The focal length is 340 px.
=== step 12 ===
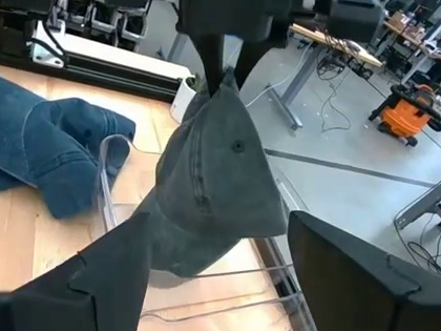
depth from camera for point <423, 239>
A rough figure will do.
257 cm.

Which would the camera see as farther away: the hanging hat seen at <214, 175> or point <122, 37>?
Point <122, 37>.

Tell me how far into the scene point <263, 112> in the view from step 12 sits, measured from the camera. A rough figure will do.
304 cm.

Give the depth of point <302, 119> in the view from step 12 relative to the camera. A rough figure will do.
330 cm.

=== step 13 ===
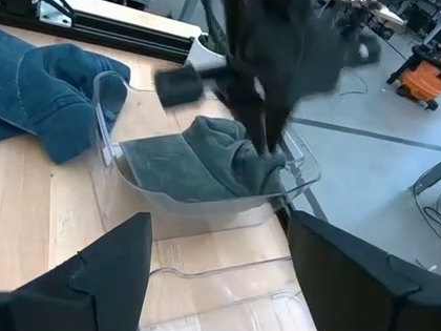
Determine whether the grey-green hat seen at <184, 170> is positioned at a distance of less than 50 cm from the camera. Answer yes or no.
Yes.

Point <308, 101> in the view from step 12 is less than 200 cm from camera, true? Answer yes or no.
No.

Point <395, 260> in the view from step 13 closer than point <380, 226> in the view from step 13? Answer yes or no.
Yes.

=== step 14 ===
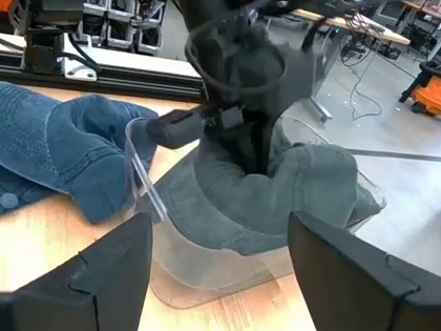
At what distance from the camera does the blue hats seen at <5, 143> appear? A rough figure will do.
33 cm.

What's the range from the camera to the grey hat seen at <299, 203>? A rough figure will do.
31 cm.

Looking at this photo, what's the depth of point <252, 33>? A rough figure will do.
28 cm.

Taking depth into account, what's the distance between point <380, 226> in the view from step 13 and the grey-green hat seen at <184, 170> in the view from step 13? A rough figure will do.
207 cm.

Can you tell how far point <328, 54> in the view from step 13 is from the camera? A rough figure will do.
24 cm.

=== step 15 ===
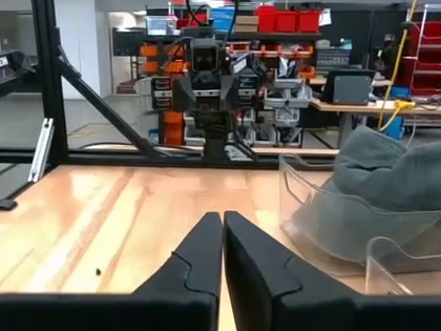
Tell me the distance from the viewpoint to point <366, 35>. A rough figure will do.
441 cm.

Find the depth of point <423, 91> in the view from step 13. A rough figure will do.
380 cm.

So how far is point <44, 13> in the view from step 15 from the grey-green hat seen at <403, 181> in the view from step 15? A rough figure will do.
69 cm.

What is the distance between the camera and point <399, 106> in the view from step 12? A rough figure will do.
397 cm.

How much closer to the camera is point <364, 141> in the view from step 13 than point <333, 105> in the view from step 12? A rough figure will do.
115 cm.

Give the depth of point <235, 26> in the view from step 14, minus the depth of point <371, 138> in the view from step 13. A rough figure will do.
-265 cm.

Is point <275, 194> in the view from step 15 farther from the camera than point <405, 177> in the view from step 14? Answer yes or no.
No.

